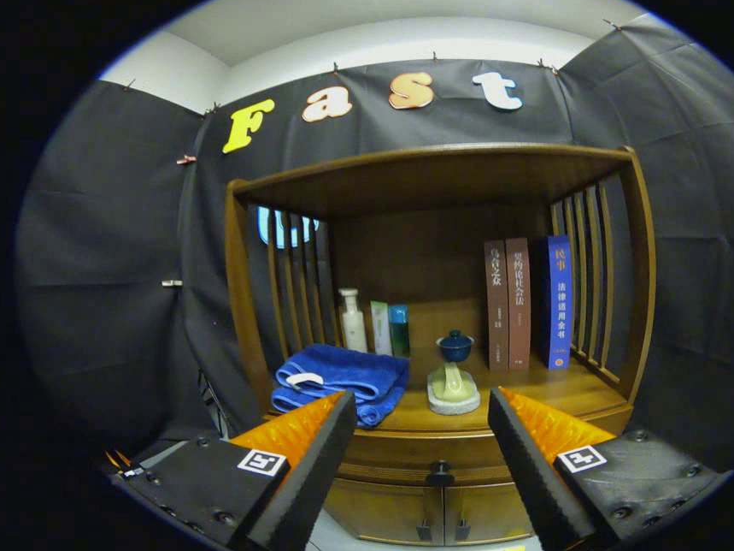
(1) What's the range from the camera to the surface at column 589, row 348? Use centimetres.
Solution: 34.9
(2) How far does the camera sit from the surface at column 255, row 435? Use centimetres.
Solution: 8.8
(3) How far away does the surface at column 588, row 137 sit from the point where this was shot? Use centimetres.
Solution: 74.0
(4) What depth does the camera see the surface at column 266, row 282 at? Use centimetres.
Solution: 108.4
